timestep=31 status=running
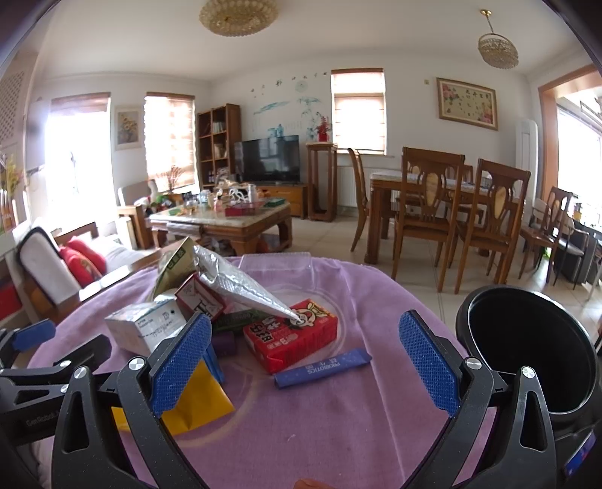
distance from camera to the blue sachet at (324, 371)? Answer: Approx. 0.18m
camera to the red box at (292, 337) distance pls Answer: Approx. 0.20m
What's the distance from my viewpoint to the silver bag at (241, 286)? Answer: Approx. 0.18m
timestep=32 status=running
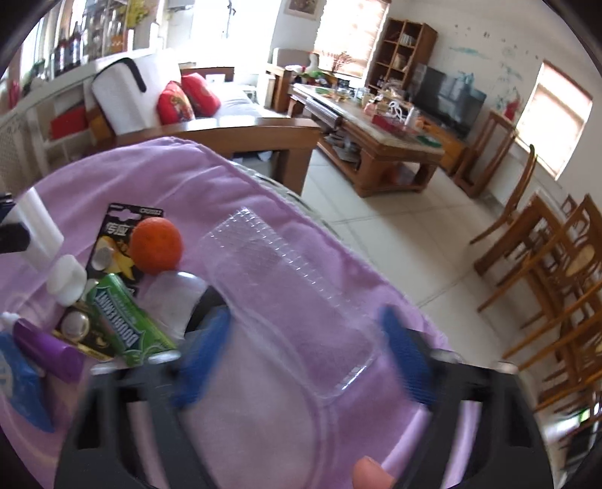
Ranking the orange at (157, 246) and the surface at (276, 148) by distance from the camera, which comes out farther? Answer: The surface at (276, 148)
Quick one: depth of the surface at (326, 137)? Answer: Approx. 1.83m
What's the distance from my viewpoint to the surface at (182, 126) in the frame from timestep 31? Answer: Approx. 3.47m
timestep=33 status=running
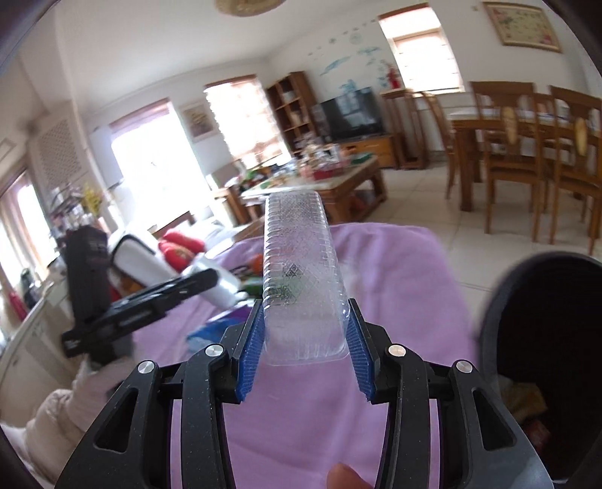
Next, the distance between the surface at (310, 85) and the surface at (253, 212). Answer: Approx. 2.75m
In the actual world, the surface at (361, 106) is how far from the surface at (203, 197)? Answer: Approx. 2.86m
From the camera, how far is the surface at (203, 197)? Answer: Approx. 3.47m
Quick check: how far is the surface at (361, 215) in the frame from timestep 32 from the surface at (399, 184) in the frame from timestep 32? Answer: Approx. 0.52m
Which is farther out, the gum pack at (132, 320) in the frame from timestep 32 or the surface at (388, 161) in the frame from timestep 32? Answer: The surface at (388, 161) in the frame from timestep 32
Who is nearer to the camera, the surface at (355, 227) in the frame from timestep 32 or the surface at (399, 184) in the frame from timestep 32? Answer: The surface at (355, 227) in the frame from timestep 32
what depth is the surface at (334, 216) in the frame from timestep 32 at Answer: Approx. 1.39m
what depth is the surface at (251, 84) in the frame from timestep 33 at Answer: Approx. 3.62m
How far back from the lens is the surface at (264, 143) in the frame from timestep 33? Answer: Approx. 4.01m
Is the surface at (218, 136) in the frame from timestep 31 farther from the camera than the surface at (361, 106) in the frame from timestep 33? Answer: Yes
